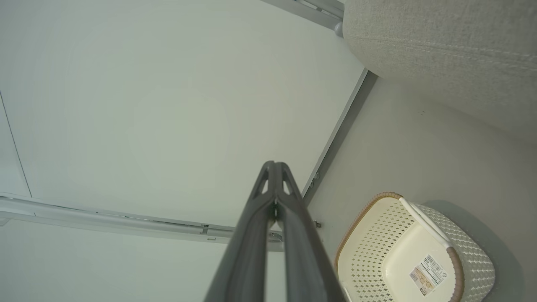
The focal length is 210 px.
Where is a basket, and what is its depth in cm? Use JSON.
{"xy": [365, 217], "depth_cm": 48.2}
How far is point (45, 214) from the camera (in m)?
0.766
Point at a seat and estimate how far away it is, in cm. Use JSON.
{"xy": [440, 50], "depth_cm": 20.0}
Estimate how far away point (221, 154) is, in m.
0.833
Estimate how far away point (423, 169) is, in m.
0.517
